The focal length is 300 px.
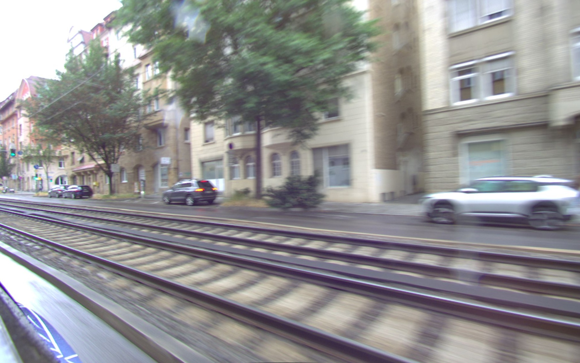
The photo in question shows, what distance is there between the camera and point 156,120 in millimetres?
29128

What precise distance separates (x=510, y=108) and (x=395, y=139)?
25.5ft

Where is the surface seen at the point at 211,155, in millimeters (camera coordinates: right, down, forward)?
(-6146, -2053, 25069)

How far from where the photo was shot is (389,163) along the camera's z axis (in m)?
19.2

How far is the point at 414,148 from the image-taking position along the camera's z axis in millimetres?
23980

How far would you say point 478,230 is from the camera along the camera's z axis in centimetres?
951

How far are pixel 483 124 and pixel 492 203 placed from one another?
571cm

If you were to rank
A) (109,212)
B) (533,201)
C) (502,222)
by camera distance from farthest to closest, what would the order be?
(109,212) > (502,222) > (533,201)

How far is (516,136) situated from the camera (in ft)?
42.0

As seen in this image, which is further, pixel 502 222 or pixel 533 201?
pixel 502 222

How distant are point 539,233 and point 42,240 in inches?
536

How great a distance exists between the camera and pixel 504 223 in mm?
9374

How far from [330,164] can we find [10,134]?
3253 inches

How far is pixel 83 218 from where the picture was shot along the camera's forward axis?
44.7 ft

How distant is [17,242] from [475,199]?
13356 mm

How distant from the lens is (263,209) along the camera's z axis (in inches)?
596

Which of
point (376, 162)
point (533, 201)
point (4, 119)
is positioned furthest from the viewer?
point (4, 119)

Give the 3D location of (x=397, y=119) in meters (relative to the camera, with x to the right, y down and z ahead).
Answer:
(7.84, -4.11, 20.98)

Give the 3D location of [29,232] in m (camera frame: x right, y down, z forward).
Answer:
(-8.31, 1.65, 9.78)

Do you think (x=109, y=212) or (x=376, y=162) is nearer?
(x=109, y=212)

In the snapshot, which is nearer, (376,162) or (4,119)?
(376,162)

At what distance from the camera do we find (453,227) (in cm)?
961

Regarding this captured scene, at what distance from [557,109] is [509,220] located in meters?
5.70
